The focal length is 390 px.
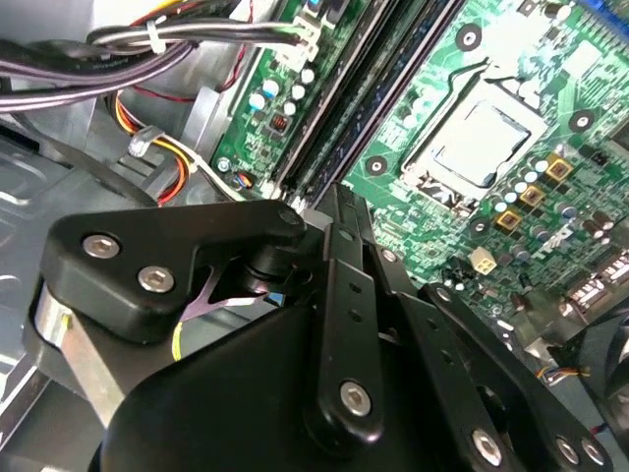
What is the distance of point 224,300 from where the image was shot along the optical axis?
0.107 m

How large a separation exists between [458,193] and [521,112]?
51mm

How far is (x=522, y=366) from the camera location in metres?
0.103

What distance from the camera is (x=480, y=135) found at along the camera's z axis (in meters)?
0.199

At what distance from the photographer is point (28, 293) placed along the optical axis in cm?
11.3

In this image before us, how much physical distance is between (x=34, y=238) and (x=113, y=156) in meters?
0.078

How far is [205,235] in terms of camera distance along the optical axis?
0.305ft

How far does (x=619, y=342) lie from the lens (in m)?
0.196

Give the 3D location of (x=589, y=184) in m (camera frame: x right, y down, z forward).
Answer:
(0.155, -0.027, 0.216)

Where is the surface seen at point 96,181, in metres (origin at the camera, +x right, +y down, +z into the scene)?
(-0.089, -0.021, 0.159)

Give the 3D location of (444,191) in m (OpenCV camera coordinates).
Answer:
(0.074, -0.023, 0.219)

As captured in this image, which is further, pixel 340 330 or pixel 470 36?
pixel 470 36

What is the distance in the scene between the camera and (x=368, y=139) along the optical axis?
0.202 m

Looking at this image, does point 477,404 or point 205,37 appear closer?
point 477,404

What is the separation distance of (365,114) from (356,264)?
0.333ft

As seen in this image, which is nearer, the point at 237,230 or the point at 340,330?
the point at 340,330

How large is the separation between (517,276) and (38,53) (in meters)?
0.271

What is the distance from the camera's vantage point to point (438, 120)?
19.6 cm

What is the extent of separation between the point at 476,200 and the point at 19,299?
21.2 cm

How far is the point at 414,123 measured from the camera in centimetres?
20.0

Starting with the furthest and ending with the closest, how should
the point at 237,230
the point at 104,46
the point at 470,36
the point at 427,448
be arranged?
the point at 470,36 > the point at 104,46 > the point at 237,230 > the point at 427,448

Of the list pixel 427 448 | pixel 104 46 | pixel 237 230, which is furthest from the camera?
pixel 104 46
